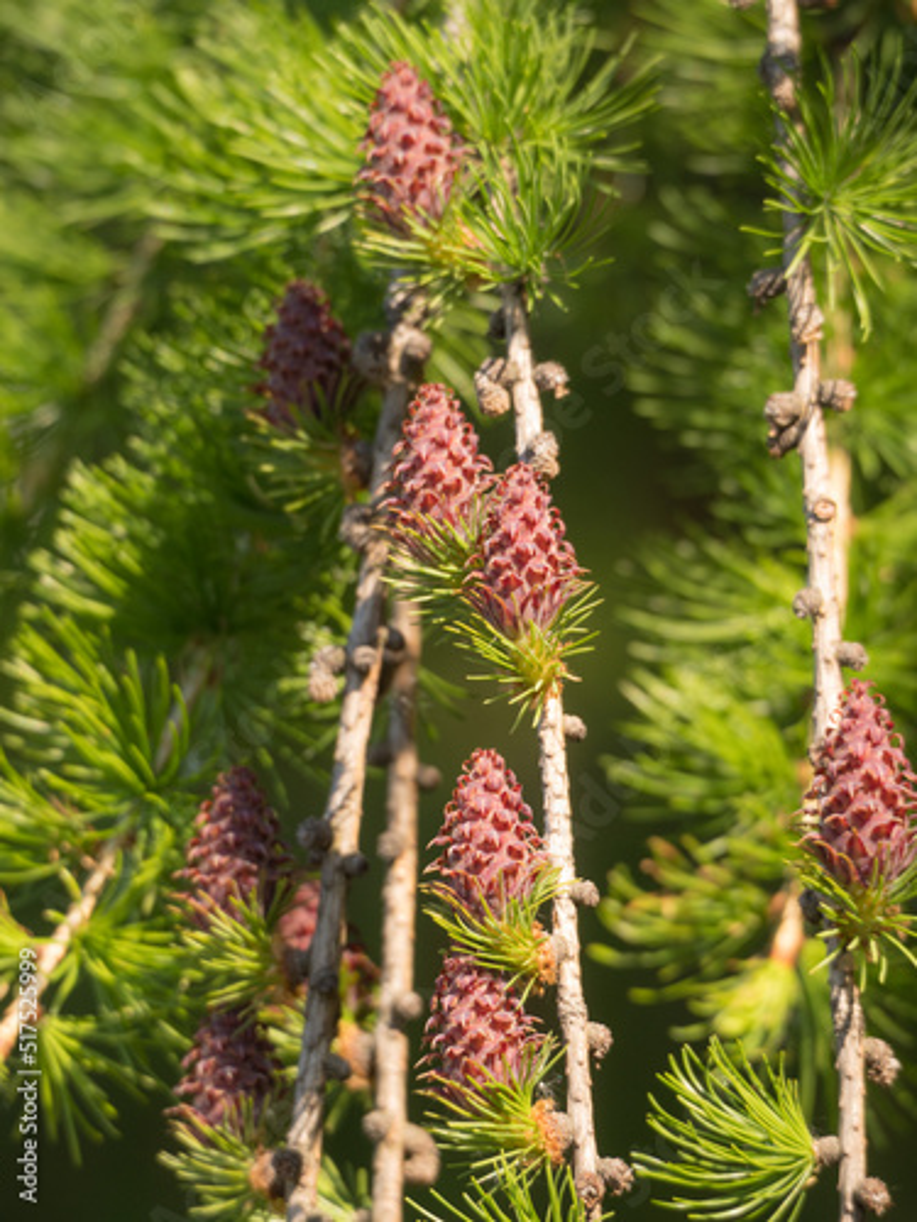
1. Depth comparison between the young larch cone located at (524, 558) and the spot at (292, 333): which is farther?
The spot at (292, 333)
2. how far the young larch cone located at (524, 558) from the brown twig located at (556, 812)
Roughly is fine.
Around 4 cm
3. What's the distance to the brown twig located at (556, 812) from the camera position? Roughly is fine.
Around 27 cm
